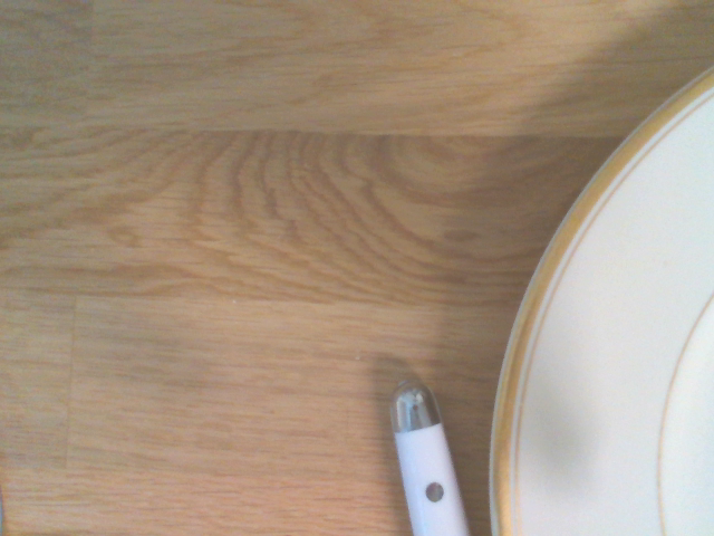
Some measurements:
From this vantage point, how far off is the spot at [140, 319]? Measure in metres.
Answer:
I'd estimate 0.202 m.
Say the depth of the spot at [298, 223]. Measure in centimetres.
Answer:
I'd say 20.2 cm.
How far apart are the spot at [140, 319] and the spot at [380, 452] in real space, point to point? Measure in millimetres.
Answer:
Close to 81 mm.
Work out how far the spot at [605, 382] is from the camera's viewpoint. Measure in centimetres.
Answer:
Roughly 17.3 cm from the viewpoint.
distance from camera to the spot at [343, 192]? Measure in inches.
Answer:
8.0 in.
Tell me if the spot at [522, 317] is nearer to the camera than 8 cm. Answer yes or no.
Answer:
no
